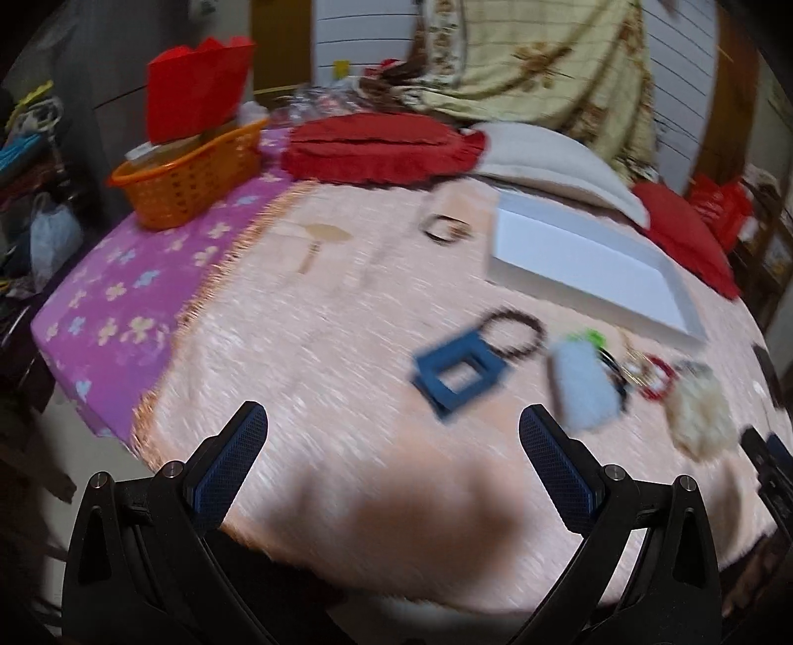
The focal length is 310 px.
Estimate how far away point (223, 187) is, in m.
0.455
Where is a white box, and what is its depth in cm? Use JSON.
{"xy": [551, 254], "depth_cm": 36.8}
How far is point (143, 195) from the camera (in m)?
0.330
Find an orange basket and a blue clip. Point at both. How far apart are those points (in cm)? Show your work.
Orange basket: pixel (166, 195), depth ≈ 34.8 cm
Blue clip: pixel (469, 350), depth ≈ 22.8 cm
Offset in the image plane ≈ 46.5 cm
Depth offset = 34.8 - 22.8 = 12.0 cm
Straight-line distance = √(offset in the image plane² + depth offset²) = √(46.5² + 12.0²) = 48.0 cm
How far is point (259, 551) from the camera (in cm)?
14.0
